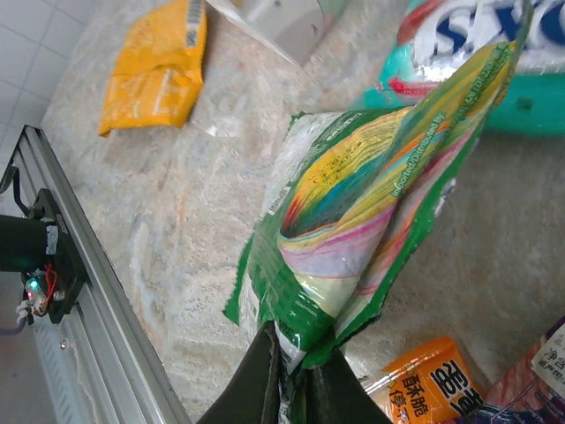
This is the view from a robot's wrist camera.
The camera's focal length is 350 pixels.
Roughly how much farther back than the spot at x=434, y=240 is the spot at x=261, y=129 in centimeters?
8.4 cm.
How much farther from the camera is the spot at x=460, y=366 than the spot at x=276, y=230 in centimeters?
3.4 cm.
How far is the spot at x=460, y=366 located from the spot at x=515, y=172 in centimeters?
8.3 cm.
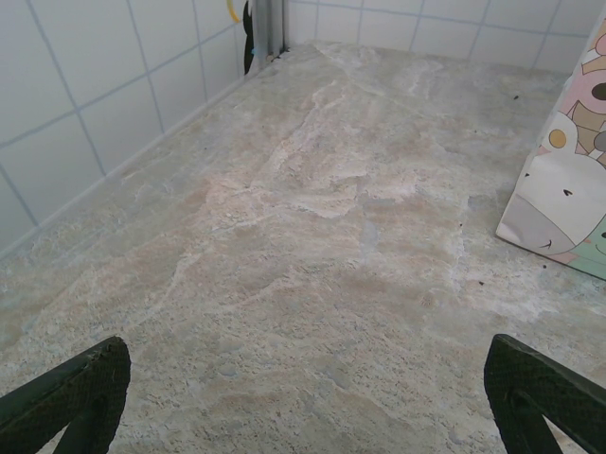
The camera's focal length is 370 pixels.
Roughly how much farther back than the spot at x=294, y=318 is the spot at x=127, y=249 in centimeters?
3.3 cm.
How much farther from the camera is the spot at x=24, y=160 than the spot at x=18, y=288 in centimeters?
7.2 cm.
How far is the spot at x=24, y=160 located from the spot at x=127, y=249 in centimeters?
12.5 cm.
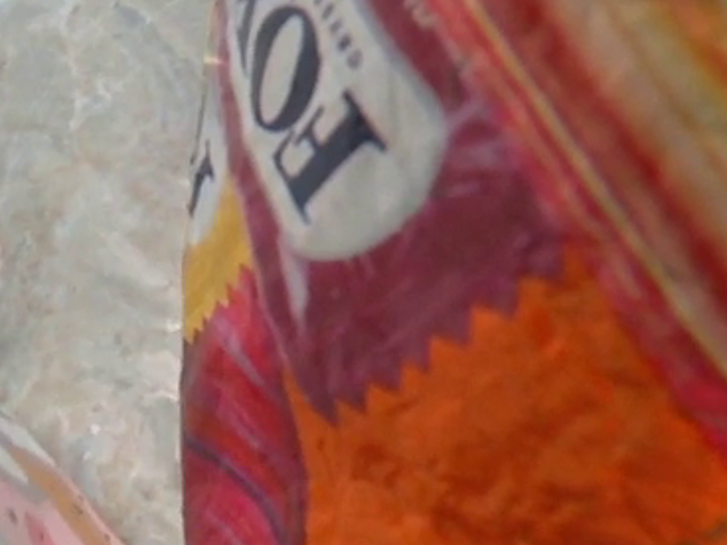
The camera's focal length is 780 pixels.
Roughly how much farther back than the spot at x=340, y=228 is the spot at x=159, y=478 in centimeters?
36.6 cm.
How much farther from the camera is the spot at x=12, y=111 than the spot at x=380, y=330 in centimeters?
47.8 cm.
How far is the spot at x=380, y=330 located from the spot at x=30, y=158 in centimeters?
52.2 cm.
